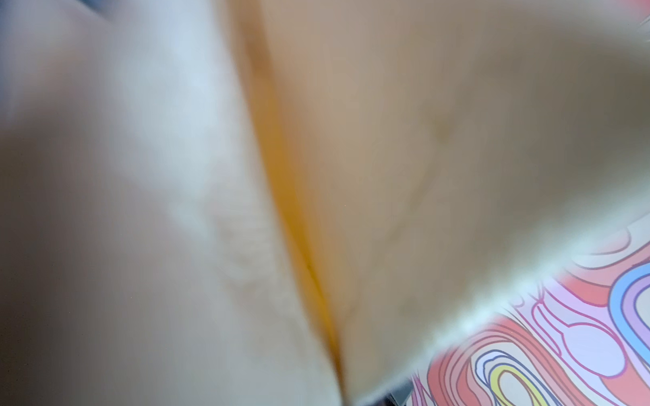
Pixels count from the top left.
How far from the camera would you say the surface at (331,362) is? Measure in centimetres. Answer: 7.9 centimetres.
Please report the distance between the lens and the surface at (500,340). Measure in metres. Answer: 0.623 metres.
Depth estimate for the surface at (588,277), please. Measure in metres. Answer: 0.548 metres.
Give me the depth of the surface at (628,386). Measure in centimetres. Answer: 49.5 centimetres.
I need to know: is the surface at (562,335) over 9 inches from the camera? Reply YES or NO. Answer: YES.
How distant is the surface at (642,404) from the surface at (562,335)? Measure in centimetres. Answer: 14.0 centimetres.
